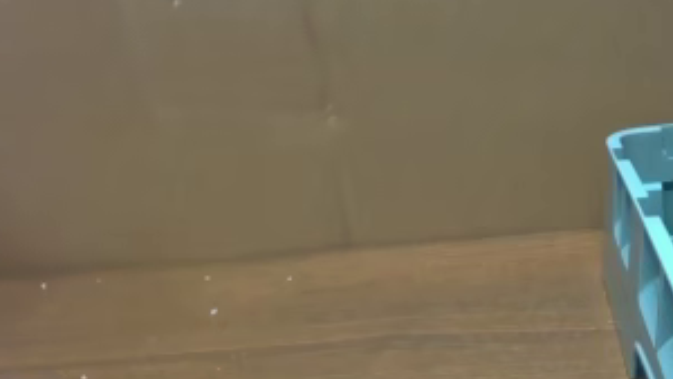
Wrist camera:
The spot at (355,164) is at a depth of 62.8 centimetres.
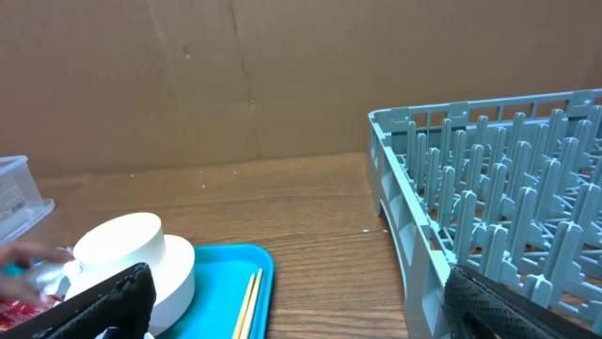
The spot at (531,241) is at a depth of 33.1 centimetres.
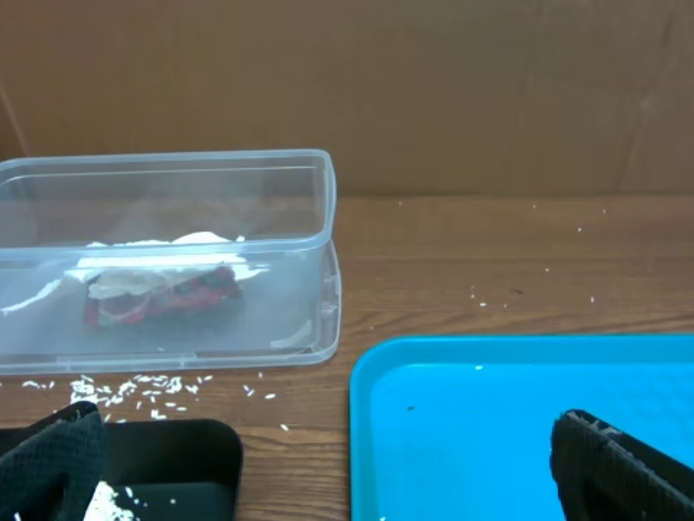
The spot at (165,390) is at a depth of 32.6 centimetres.
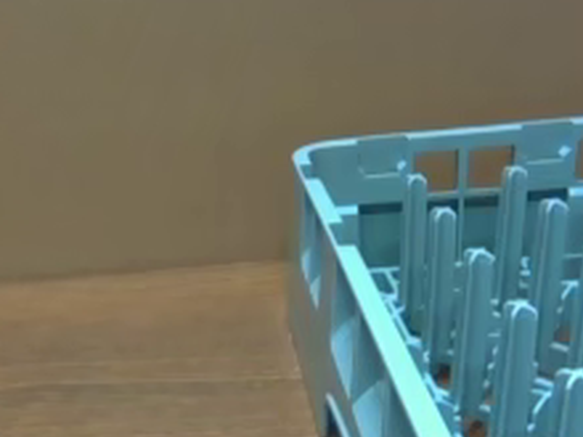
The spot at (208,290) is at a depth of 60.2 centimetres.
